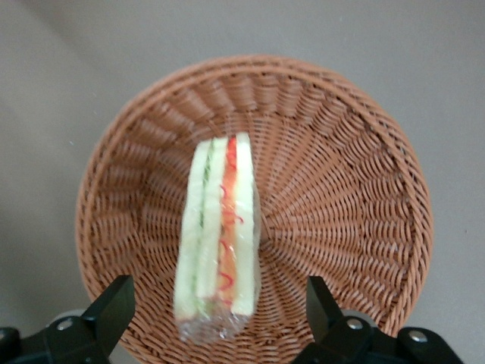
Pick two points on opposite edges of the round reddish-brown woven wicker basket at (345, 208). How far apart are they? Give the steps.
Actual size ≈ 28.7 cm
Edge pixels: (77, 209), (430, 209)
Size in pixels = 430 - 77 = 353 px
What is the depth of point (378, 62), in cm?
27.9
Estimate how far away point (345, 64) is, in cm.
27.9
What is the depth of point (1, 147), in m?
0.291
